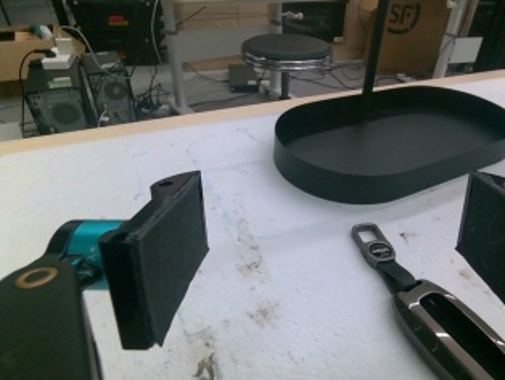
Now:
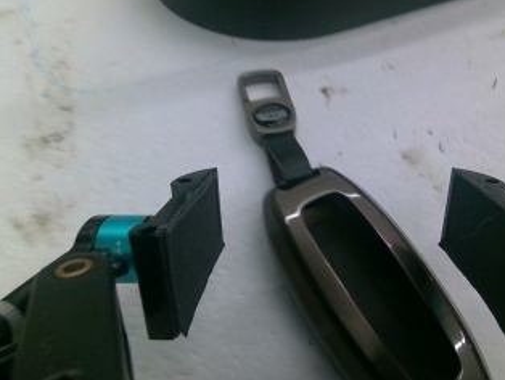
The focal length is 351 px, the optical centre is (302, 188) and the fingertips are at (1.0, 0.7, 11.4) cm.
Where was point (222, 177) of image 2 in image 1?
[357, 287]
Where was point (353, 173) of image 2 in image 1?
[434, 283]
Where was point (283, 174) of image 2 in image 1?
[402, 283]
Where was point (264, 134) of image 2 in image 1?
[379, 261]
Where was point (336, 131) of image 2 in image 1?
[416, 259]
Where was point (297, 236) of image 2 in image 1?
[420, 314]
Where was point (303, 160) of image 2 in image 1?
[409, 275]
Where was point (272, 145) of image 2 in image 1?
[386, 268]
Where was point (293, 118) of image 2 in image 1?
[393, 252]
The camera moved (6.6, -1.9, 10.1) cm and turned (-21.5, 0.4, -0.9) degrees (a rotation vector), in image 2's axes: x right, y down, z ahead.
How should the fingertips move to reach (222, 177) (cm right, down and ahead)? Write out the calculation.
Match in image 1: (357, 287)
Lens distortion: small
With the camera's turn undone = (357, 287) rotated by (21.5, -0.4, 0.9) degrees = (352, 153)
Shift in x = 352 − 222 = 130 px
Pixels from centre = 352 − 302 = 50 px
Depth = (focal length × move right − pixels from centre × move ahead) ÷ shift = (351 × 6.6 − 50 × 10.1) ÷ 130 = (2316.6 − 505) ÷ 130 = 1811.6 ÷ 130 = 13.9 cm
Right of the camera = (x − centre x) × depth ÷ focal length = (222 − 302) × 13.9 ÷ 351 = -3.2 cm
Down from the camera = (y − centre y) × depth ÷ focal length = (177 − 188) × 13.9 ÷ 351 = -0.4 cm
From the fingertips = (right, down, depth) − fingertips = (-3.2, -0.4, 13.9) − (1.0, 0.7, 11.4) = (-4.2, -1.1, 2.5) cm
Between the fingers? no
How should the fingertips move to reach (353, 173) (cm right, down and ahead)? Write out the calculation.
Match in image 1: (434, 283)
Lens distortion: small
With the camera's turn undone = (434, 283) rotated by (21.5, -0.4, 0.9) degrees = (427, 151)
Shift in x = 427 − 353 = 74 px
Pixels from centre = 427 − 302 = 125 px
Depth = (focal length × move right − pixels from centre × move ahead) ÷ shift = (351 × 6.6 − 125 × 10.1) ÷ 74 = (2316.6 − 1262.5) ÷ 74 = 1054.1 ÷ 74 = 14.2 cm
Right of the camera = (x − centre x) × depth ÷ focal length = (353 − 302) × 14.2 ÷ 351 = 2.1 cm
Down from the camera = (y − centre y) × depth ÷ focal length = (173 − 188) × 14.2 ÷ 351 = -0.6 cm
From the fingertips = (right, down, depth) − fingertips = (2.1, -0.6, 14.2) − (1.0, 0.7, 11.4) = (1.1, -1.3, 2.8) cm
Between the fingers? no
